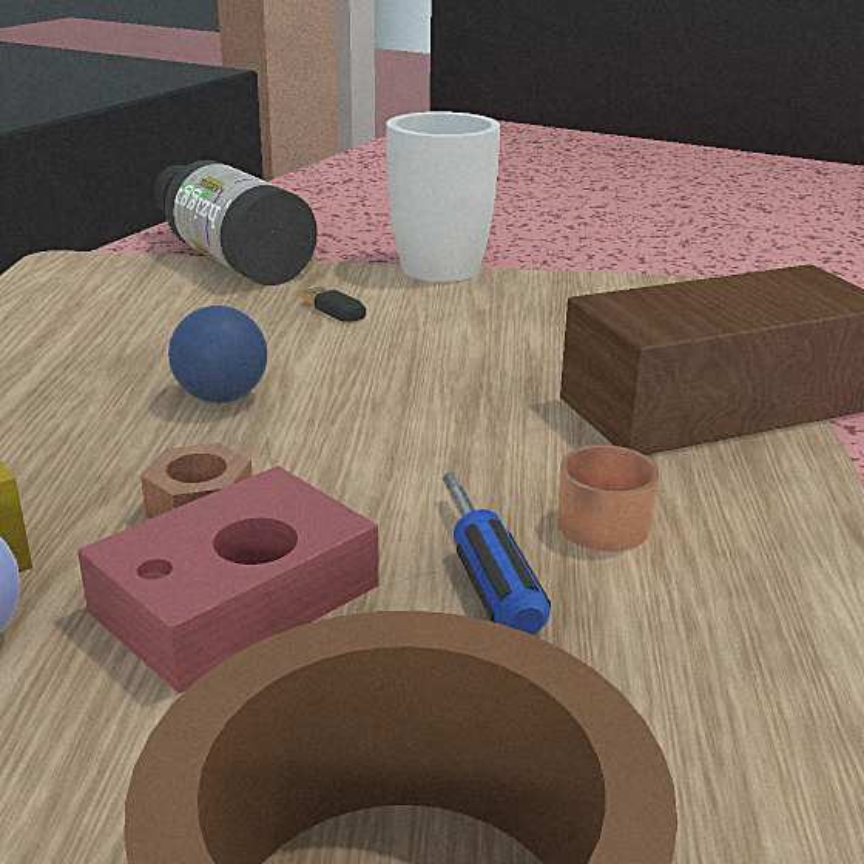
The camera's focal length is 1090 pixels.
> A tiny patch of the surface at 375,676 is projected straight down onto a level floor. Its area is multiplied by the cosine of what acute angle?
90 deg
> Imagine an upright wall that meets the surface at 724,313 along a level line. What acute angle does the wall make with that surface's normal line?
0 deg
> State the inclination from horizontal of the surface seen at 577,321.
90 deg
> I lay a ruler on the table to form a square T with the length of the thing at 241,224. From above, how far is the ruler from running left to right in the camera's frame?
39 deg
